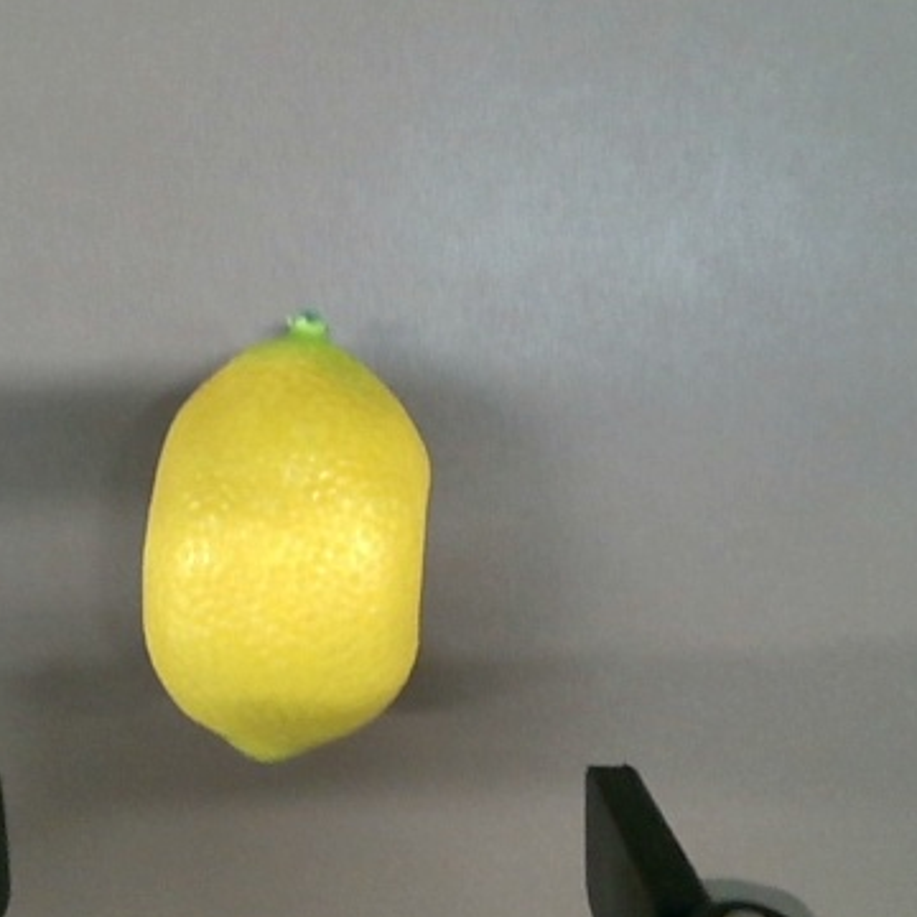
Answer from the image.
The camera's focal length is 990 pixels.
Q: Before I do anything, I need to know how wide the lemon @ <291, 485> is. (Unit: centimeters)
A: That'd be about 5.5 cm.
